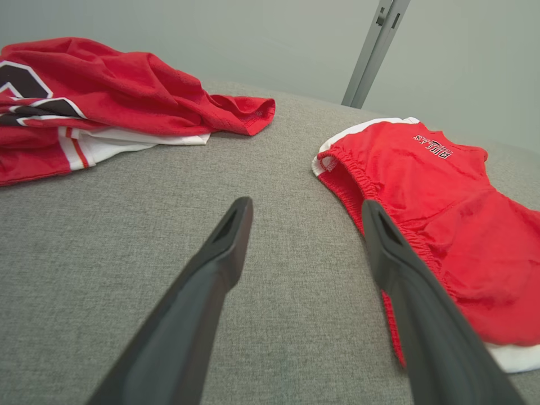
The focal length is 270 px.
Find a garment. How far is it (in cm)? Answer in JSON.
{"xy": [57, 104], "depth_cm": 17.6}
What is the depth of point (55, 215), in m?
0.168
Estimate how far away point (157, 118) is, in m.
0.222
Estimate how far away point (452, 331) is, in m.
0.061
